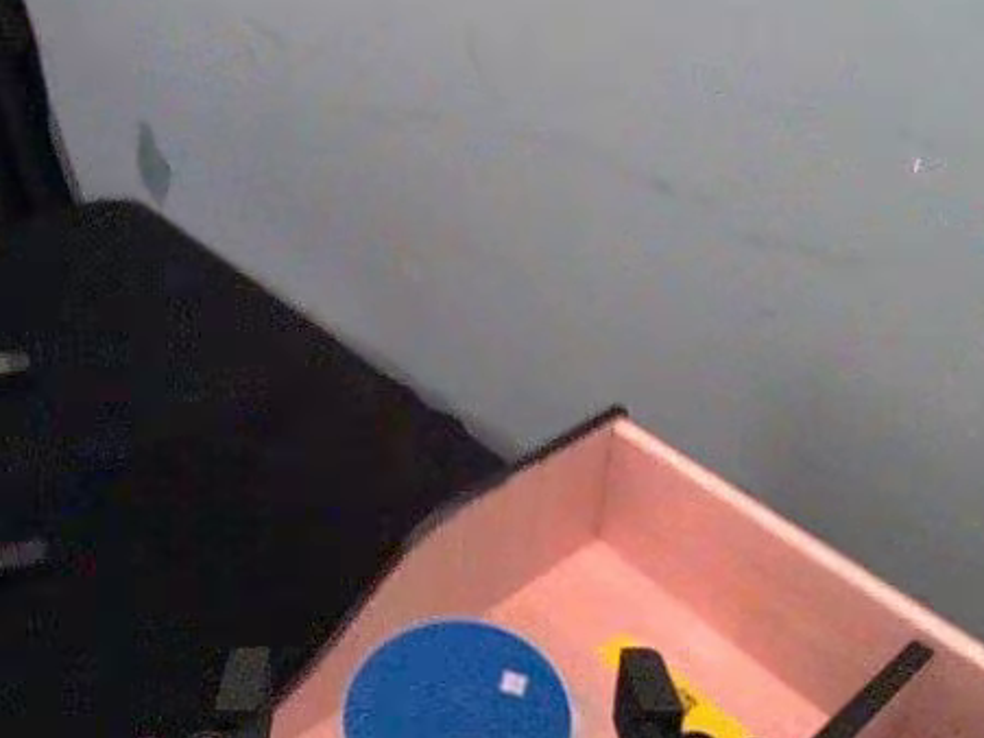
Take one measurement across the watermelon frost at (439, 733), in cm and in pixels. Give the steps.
True size ≈ 5.1 cm
Edges: (343, 733), (570, 733)
Size in the image = 570 - 343 = 227 px
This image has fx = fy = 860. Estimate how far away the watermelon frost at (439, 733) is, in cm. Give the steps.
Distance = focal length × true size / size in the image = 860 × 5.1 / 227 = 19.3 cm
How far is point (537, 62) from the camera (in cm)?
34.6
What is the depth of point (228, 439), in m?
0.495
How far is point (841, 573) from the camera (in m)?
0.226
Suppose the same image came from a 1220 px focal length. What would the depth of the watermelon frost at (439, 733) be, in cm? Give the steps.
Distance = focal length × true size / size in the image = 1220 × 5.1 / 227 = 27.4 cm
